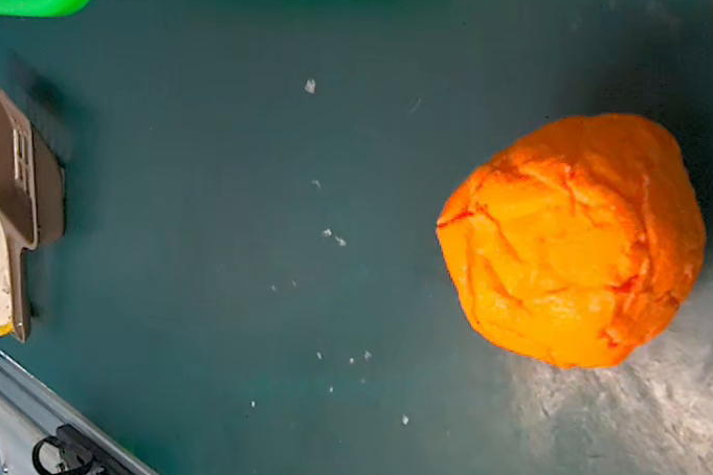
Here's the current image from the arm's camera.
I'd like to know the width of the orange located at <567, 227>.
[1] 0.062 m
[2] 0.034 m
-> 1
